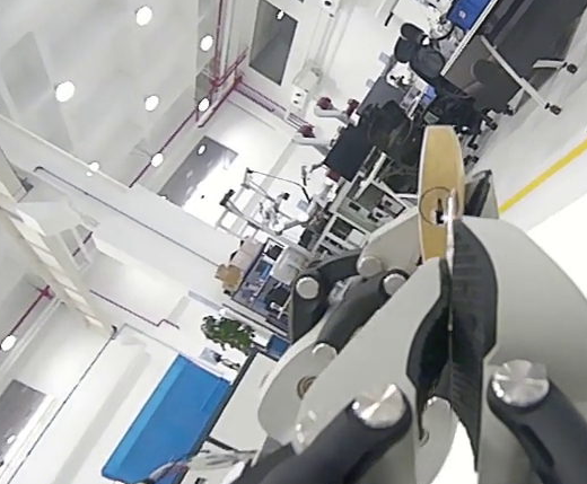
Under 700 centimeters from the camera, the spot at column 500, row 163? Yes
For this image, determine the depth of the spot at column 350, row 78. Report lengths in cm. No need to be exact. About 649 centimeters
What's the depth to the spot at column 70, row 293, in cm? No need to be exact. About 660 centimeters
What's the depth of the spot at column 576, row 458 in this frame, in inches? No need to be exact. About 3 inches
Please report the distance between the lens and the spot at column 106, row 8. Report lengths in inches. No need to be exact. About 213 inches
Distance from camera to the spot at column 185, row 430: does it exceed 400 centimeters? No
